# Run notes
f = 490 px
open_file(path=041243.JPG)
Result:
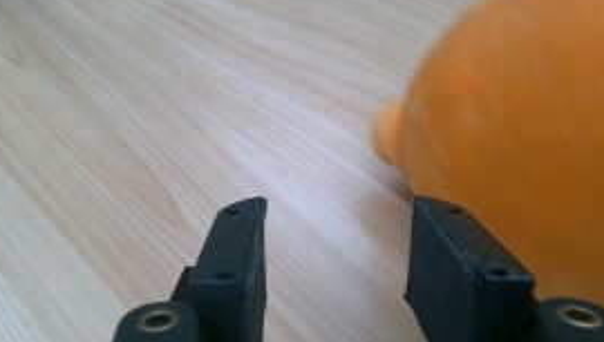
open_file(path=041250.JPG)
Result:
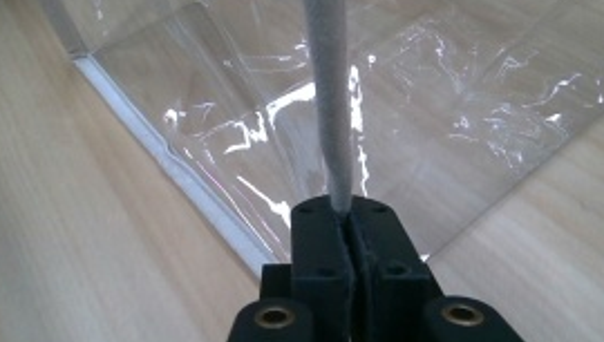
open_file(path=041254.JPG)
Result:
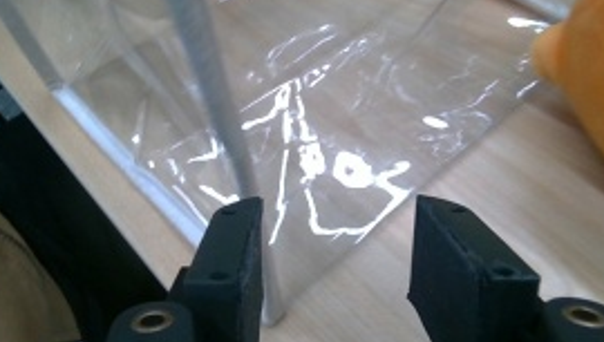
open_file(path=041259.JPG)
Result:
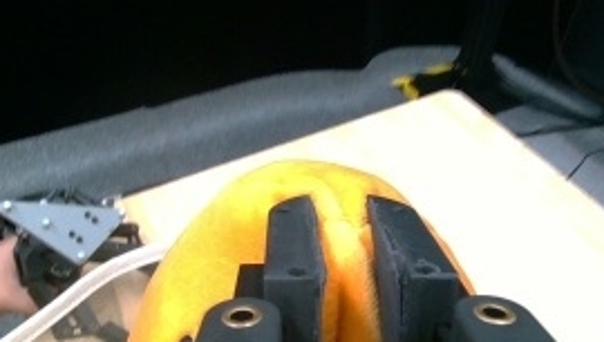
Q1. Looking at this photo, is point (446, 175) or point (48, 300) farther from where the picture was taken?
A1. point (446, 175)

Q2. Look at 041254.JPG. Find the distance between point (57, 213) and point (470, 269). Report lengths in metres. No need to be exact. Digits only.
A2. 0.29

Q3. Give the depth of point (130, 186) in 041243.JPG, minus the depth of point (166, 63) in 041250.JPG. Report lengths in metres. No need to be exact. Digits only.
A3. -0.04

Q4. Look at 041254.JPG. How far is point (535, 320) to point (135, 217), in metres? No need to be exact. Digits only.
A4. 0.20

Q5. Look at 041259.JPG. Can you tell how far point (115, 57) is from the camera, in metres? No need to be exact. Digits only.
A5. 1.59

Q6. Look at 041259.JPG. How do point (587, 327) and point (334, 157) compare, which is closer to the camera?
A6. point (587, 327)

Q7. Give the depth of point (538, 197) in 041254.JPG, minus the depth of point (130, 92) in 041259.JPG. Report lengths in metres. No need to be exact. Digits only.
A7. -1.47

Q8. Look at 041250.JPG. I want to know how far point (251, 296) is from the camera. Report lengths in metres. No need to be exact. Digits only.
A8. 0.18

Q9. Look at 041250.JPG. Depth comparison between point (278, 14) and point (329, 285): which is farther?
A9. point (278, 14)

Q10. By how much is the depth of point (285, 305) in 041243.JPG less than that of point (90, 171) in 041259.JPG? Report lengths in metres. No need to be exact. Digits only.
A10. 1.35

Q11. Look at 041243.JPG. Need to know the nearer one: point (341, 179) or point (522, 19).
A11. point (522, 19)

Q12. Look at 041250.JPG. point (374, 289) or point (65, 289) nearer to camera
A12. point (374, 289)

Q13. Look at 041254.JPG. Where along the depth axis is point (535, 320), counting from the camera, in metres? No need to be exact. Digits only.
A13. 0.07

